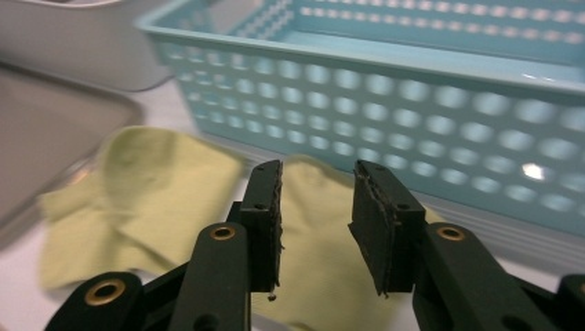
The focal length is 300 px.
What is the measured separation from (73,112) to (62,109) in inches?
0.57

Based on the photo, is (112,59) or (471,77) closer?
(471,77)

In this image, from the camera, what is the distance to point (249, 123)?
0.645ft

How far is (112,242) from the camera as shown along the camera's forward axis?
0.16 m

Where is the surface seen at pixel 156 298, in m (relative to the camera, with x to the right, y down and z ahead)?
(-0.028, 0.028, 0.062)

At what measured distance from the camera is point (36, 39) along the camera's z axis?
27.6cm

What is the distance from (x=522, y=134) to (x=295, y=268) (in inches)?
4.40

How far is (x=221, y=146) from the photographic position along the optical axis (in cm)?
21.8

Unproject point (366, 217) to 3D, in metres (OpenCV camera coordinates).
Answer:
(0.023, 0.016, 0.094)

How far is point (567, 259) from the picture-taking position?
0.467 ft

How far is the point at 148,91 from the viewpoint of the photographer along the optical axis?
27.8 centimetres

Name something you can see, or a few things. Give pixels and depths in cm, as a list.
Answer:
- basket (414, 88): 13.0 cm

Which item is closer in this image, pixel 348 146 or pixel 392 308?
pixel 392 308

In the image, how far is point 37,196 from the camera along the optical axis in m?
0.20

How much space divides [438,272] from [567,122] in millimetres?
99

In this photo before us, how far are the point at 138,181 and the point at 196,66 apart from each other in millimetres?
78

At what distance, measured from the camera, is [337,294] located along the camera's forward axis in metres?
0.13

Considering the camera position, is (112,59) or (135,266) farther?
(112,59)
